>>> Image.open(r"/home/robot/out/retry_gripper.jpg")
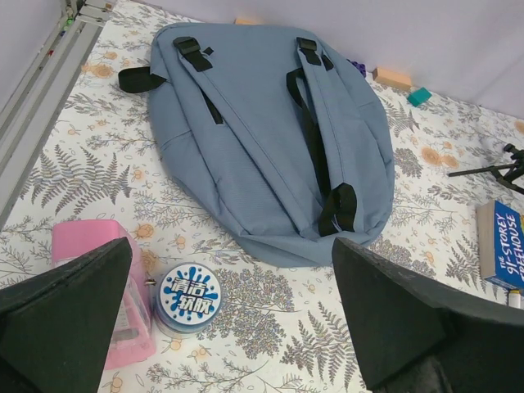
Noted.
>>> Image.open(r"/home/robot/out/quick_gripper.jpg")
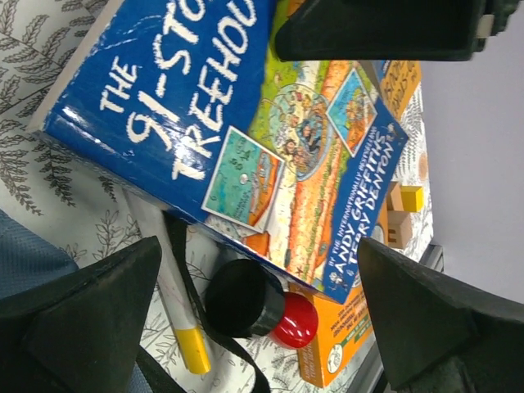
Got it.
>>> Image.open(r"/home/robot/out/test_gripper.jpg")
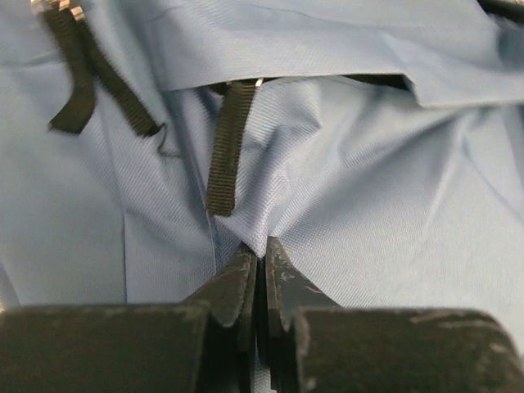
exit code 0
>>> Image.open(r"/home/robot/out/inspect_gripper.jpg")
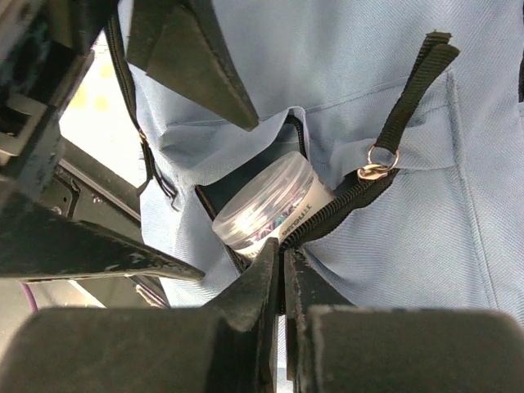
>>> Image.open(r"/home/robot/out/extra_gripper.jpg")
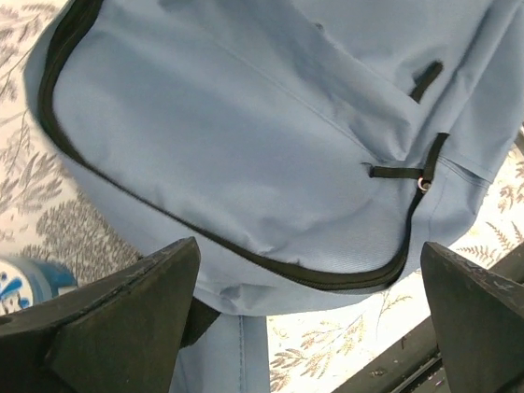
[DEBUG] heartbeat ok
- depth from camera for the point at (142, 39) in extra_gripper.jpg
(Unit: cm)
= 31.2
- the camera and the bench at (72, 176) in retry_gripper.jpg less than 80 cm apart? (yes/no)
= Yes
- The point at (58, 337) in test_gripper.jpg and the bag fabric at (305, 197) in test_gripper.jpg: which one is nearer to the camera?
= point at (58, 337) in test_gripper.jpg
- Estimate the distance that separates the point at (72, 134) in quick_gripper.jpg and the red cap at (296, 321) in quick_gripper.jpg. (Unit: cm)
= 16.7
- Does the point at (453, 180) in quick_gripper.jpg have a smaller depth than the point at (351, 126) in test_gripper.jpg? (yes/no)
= No
